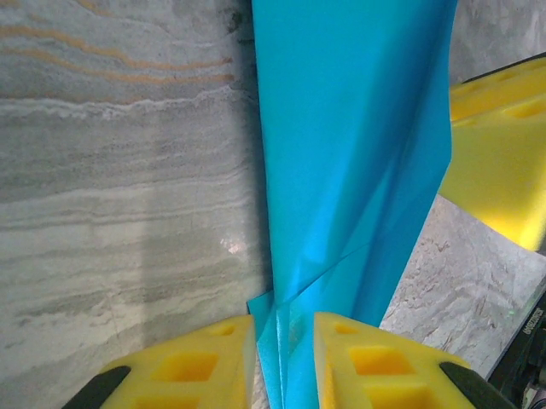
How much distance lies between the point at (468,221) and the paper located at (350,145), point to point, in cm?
12.1

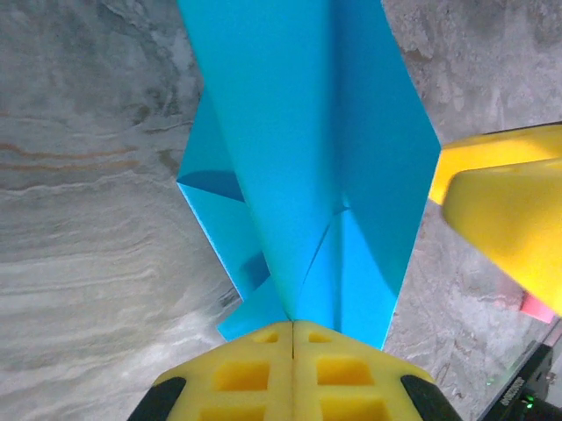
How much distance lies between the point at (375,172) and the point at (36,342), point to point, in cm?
10.1

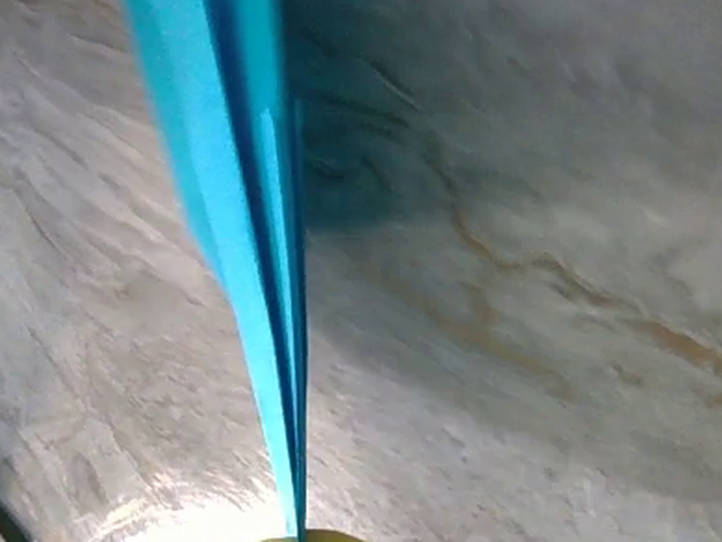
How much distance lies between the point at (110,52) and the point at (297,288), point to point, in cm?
11.7

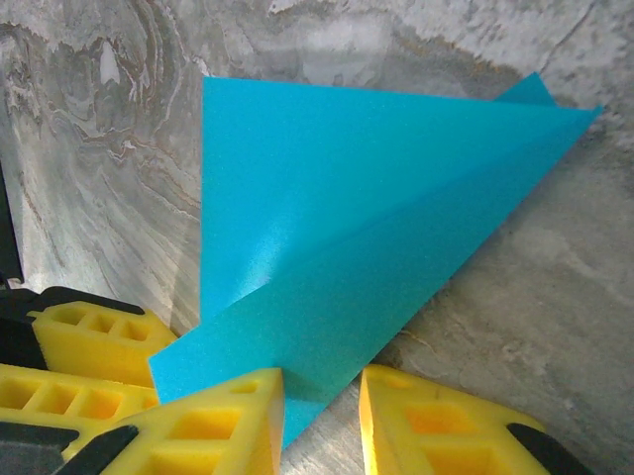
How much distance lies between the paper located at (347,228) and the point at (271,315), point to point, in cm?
2.7

